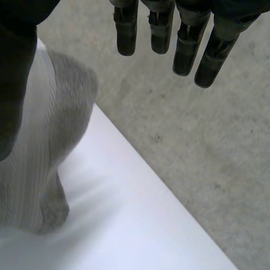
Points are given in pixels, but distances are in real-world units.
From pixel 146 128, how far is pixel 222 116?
0.675 ft

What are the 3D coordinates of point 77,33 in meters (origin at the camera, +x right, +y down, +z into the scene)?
(-0.192, -0.337, 0.721)

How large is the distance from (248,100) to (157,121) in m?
0.23

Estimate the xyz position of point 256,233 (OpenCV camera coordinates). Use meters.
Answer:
(0.302, 0.246, 0.577)

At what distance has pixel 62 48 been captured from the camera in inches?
29.29

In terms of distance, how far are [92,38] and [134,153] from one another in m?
0.39

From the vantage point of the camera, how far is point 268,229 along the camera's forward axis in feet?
1.86

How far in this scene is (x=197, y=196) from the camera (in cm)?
62.2

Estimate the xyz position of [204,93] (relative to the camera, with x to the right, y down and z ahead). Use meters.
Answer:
(0.183, -0.109, 0.597)

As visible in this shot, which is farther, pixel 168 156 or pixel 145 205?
pixel 168 156

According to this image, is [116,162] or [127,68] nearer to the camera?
[116,162]

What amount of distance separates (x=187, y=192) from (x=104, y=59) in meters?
0.47

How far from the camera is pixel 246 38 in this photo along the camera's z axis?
0.56 m

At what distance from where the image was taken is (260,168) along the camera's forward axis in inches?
22.27

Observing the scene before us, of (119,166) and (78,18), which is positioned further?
(78,18)

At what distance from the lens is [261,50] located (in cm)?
54.8

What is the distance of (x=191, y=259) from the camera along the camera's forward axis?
499 millimetres

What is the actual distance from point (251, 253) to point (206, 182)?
205mm

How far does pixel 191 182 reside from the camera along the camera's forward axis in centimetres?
62.5

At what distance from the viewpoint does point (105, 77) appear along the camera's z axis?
695 millimetres

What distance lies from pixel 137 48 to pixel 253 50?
0.30 m
